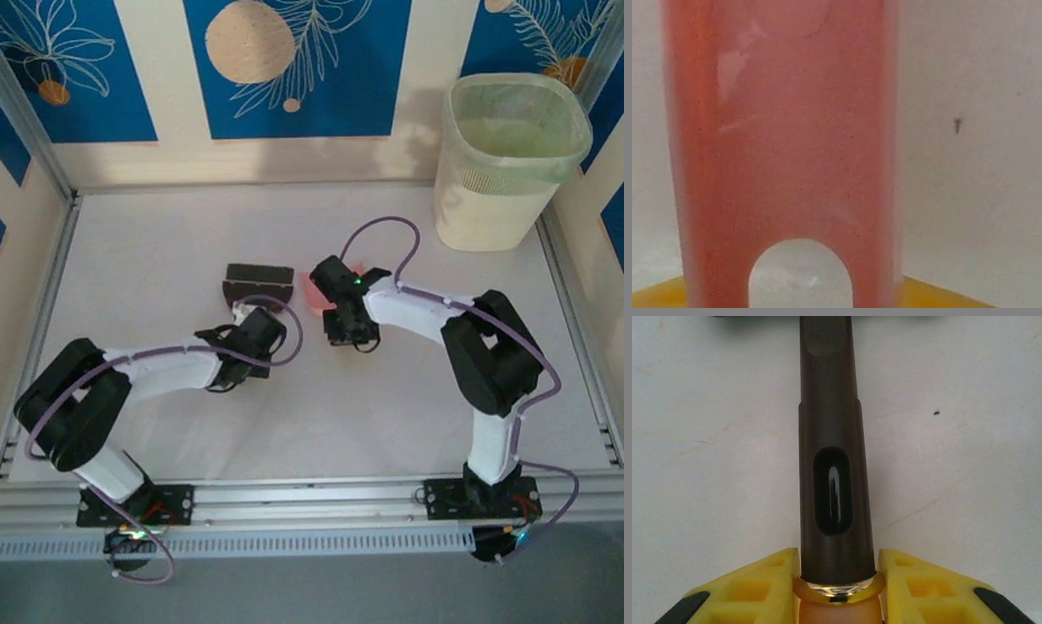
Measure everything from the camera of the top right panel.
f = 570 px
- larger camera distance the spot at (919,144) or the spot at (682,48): the spot at (919,144)
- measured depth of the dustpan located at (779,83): 6.9 cm
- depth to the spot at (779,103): 7.0 cm
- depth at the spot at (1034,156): 10.7 cm
